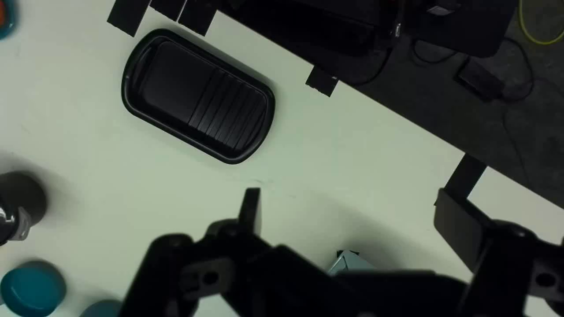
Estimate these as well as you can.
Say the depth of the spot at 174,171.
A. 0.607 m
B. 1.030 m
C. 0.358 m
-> A
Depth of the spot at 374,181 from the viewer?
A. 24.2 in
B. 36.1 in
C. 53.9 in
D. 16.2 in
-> A
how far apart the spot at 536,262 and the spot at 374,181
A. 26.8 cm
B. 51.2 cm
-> B
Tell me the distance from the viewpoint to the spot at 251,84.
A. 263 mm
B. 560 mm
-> B
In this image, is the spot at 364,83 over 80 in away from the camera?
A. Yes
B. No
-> B
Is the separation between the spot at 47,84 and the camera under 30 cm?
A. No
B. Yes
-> A
